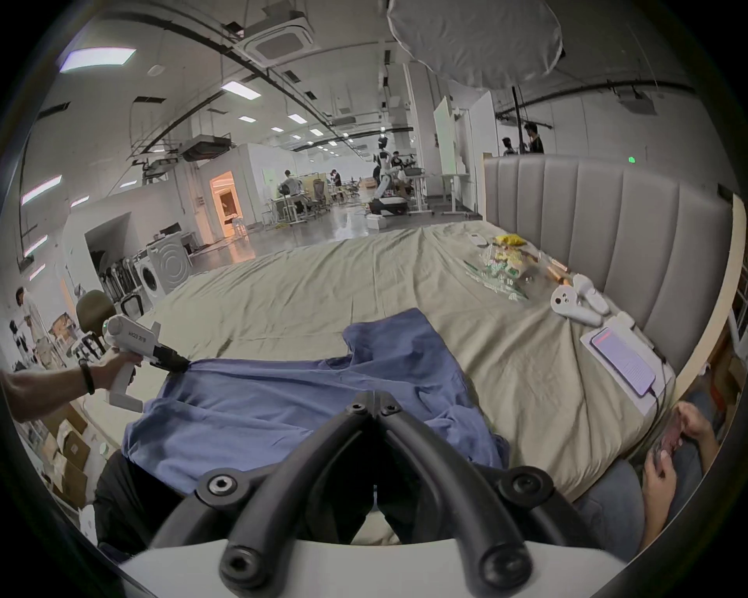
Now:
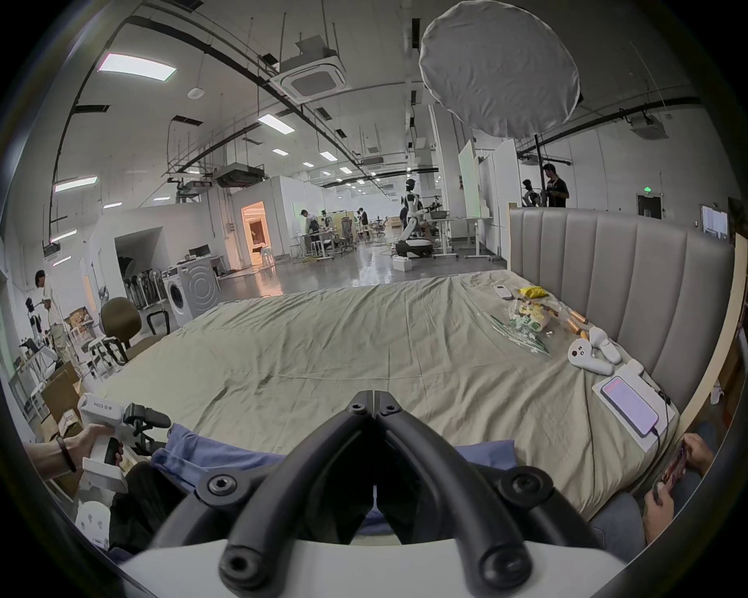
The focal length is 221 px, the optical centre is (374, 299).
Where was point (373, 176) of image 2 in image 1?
[345, 137]
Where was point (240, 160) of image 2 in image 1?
[206, 131]
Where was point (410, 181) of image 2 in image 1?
[384, 139]
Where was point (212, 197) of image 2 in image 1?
[179, 173]
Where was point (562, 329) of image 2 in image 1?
[542, 276]
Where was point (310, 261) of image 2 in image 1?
[283, 226]
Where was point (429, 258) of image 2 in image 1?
[404, 216]
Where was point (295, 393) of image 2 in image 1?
[253, 354]
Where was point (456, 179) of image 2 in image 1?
[432, 137]
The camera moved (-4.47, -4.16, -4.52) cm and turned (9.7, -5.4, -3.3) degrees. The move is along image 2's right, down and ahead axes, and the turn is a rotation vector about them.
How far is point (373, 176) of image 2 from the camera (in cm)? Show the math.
Same point in image 1: (345, 137)
Lens distortion: too large to triangulate
Depth by eye ≈ 687.3 cm
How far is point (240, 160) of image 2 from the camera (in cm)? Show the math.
Same point in image 1: (206, 131)
Lens distortion: too large to triangulate
Depth by eye ≈ 562.6 cm
